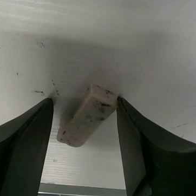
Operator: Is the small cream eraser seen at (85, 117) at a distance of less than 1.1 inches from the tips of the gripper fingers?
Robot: yes
